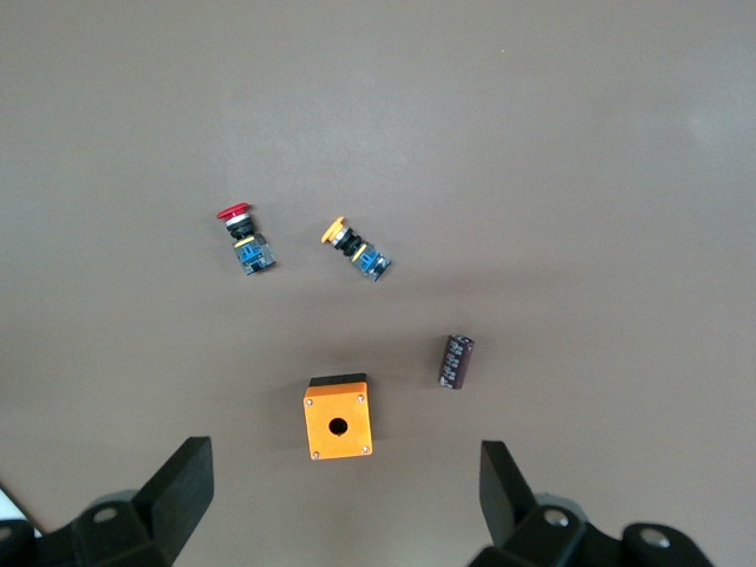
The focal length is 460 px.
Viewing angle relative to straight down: 9°
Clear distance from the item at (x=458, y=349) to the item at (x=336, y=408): 4 inches
